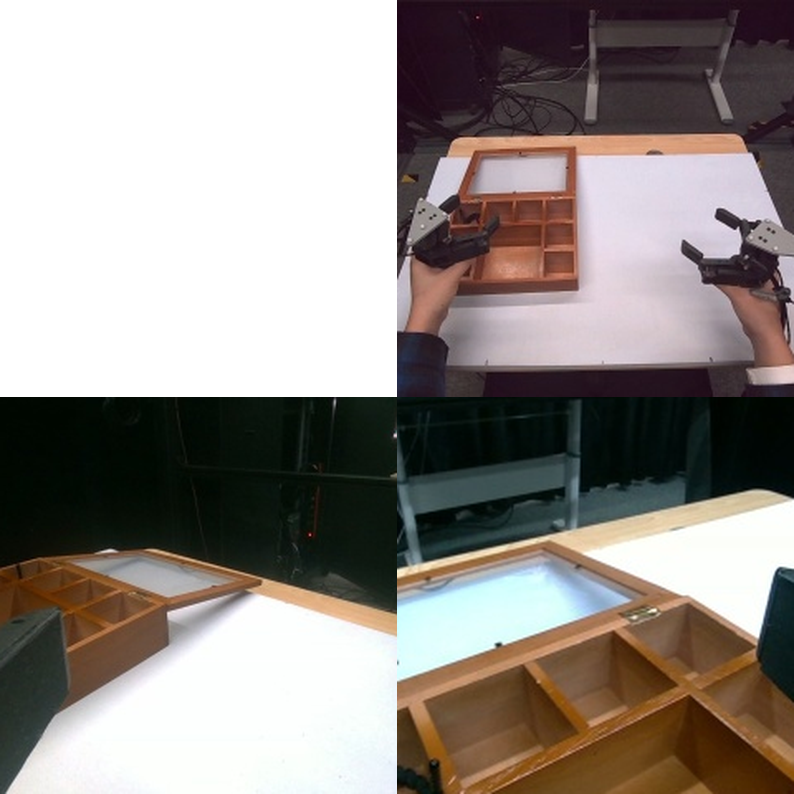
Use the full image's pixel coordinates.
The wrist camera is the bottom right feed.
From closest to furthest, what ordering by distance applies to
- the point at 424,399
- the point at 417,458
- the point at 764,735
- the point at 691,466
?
the point at 764,735
the point at 424,399
the point at 691,466
the point at 417,458

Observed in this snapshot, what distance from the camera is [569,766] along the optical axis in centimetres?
18.8

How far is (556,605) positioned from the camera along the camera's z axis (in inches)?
13.39

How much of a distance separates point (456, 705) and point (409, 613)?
15.4cm

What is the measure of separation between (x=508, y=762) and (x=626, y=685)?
87 mm

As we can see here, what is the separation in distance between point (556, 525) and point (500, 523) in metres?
0.301

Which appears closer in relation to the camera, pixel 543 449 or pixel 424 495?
pixel 424 495

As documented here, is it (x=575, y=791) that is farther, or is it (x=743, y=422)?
(x=743, y=422)

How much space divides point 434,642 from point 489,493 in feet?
5.385

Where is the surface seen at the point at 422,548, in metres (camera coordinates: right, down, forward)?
(-0.819, -0.223, 1.889)

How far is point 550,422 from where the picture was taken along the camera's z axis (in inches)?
86.34

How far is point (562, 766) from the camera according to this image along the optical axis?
0.605 feet

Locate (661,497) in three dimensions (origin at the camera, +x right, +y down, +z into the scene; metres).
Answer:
(0.379, -0.579, 2.524)

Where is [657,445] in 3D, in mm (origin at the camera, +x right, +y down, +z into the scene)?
(375, -928, 2652)

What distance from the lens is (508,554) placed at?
0.428 metres

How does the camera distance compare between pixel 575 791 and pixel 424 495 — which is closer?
pixel 575 791

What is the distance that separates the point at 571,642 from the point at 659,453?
263.4 centimetres

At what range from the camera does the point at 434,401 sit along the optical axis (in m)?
0.981

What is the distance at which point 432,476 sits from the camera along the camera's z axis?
1.680 metres

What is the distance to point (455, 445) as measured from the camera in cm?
199.1

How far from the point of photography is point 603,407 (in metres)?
2.336

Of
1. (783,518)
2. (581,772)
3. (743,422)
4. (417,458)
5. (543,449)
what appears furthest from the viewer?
(543,449)

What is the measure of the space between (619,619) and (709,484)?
1.434 meters
